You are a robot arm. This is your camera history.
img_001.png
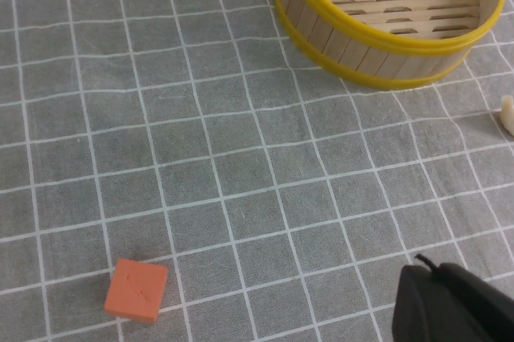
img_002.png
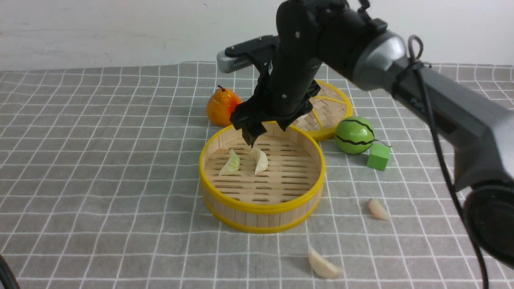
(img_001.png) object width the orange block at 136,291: 3.6 centimetres
